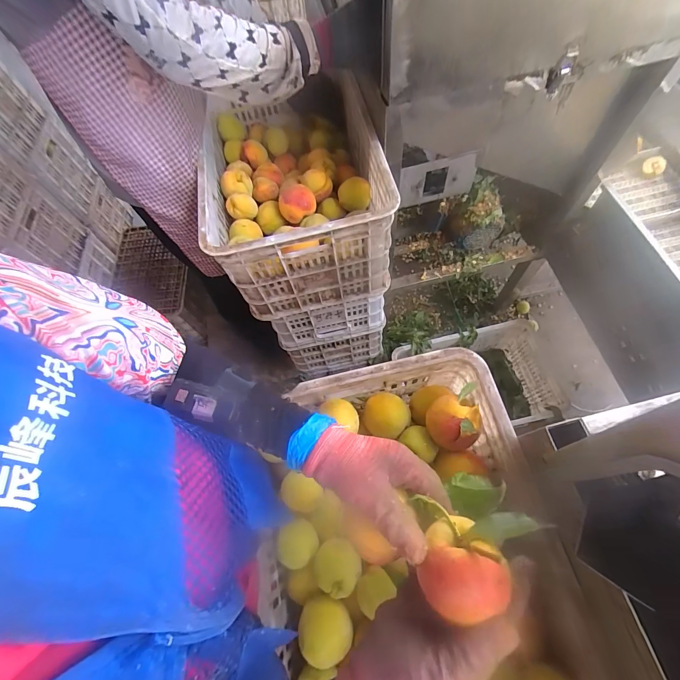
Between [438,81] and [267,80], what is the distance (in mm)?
277

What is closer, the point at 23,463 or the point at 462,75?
the point at 23,463

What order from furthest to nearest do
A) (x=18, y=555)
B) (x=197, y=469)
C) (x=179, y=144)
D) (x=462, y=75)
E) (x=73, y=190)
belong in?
(x=73, y=190) > (x=179, y=144) > (x=462, y=75) > (x=197, y=469) > (x=18, y=555)

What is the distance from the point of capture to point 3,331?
0.580 feet

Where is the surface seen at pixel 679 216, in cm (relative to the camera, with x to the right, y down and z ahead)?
(110.9, -40.4, 110.4)

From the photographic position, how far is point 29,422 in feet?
0.54

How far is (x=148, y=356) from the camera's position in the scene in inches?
11.37

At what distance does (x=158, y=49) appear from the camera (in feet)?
1.43

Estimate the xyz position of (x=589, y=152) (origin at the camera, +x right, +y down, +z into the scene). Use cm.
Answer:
(62.1, -46.7, 84.1)

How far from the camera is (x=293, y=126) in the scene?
891mm

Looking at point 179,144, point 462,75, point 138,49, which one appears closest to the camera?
point 138,49

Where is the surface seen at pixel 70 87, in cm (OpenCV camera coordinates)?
(-41.8, -39.2, 52.5)

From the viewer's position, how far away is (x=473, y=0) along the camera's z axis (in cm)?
51.5

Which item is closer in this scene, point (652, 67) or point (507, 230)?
point (652, 67)

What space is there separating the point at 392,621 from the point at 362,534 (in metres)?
0.07

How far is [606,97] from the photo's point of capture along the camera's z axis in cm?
71.3

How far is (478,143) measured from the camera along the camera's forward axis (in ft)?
2.46

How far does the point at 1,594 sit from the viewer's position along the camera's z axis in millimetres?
131

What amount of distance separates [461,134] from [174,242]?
676 mm

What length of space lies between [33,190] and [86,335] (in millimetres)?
1462

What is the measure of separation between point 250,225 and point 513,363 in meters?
1.19

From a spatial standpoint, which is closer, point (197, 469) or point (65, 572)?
point (65, 572)

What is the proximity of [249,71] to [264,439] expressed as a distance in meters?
0.53
